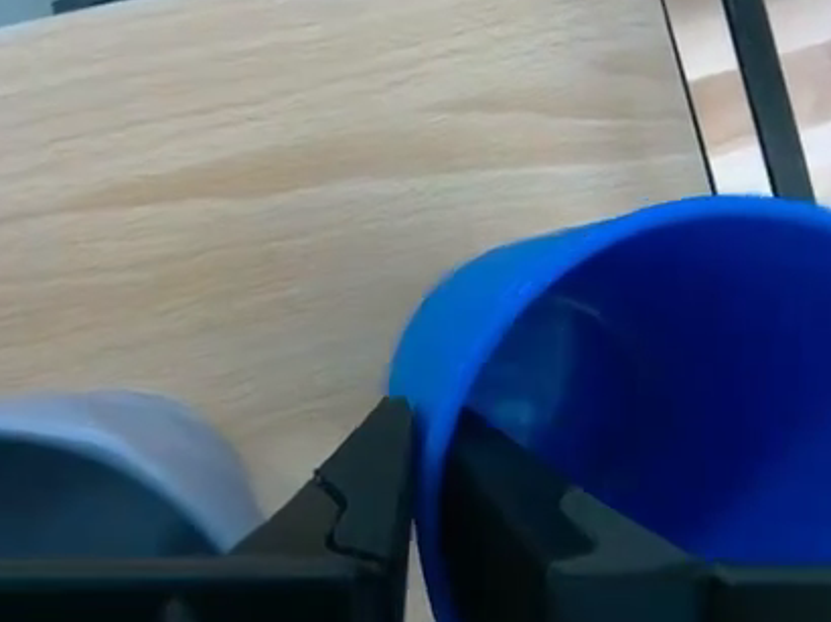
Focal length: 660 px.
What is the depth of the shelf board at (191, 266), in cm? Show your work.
True size ≈ 12.2 cm
Endpoints: (135, 3), (229, 440)
Size in the image = √((229 - 135)² + (440 - 3)²) = 447 px
Depth = focal length × true size / size in the image = 660 × 12.2 / 447 = 18.0 cm
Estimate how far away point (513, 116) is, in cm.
19.2
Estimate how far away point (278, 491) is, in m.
0.183
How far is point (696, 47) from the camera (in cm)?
36.4
